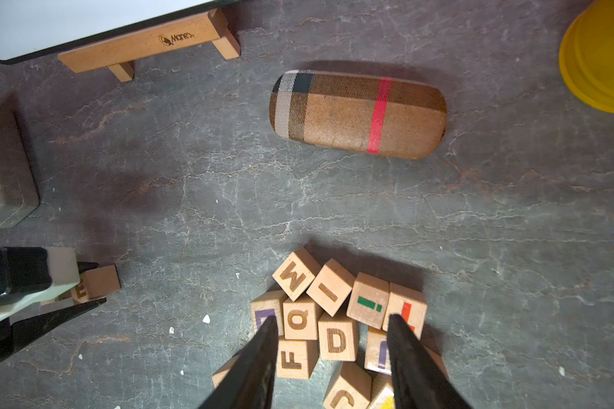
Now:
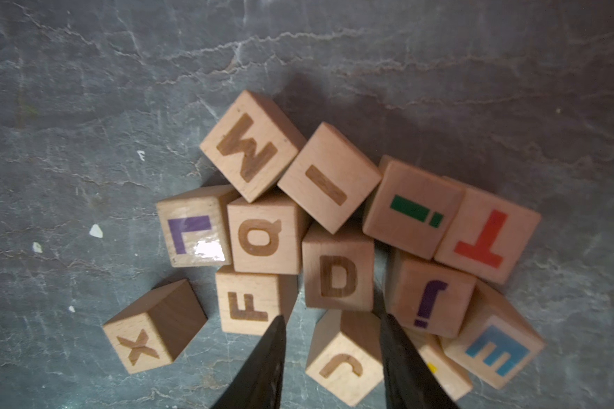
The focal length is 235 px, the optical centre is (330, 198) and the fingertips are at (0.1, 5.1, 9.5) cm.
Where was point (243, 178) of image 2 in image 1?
[291, 289]
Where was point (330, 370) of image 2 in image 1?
[336, 402]
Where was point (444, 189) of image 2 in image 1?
[380, 293]
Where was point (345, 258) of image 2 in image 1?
[339, 329]
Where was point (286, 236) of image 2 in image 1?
[310, 318]
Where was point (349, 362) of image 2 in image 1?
[346, 395]
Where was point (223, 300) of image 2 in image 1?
[278, 356]
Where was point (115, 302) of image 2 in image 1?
[209, 367]
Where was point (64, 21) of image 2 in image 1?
[212, 215]
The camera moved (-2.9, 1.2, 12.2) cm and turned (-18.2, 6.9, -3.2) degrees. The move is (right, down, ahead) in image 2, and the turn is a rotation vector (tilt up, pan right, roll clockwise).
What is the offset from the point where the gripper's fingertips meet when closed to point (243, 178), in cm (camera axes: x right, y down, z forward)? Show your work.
In image 1: (291, 289)
Lens distortion: small, but non-square pixels can throw off triangulation
Depth by eye ≈ 9.6 cm
Right of the camera = (x − centre x) × depth ÷ focal length = (243 − 330) × 9.6 ÷ 235 = -3.6 cm
Down from the camera = (y − centre y) × depth ÷ focal length = (178 − 198) × 9.6 ÷ 235 = -0.8 cm
From the fingertips = (right, down, depth) − fingertips = (-3.6, -0.8, 9.6) − (0.1, 5.1, 9.5) = (-3.7, -5.9, 0.1) cm
If I closed now, would that point be between the fingertips? no
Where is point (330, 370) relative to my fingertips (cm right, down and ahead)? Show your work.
In image 1: (336, 402)
Lens distortion: small, but non-square pixels can throw off triangulation
Depth by eye ≈ 11.3 cm
Right of the camera ≈ 0.0 cm
Down from the camera ≈ 7.7 cm
From the fingertips = (right, down, depth) − fingertips = (0.0, 7.7, 11.3) − (0.1, 5.1, 9.5) = (-0.1, 2.6, 1.8) cm
If I closed now, would that point be between the fingertips? no
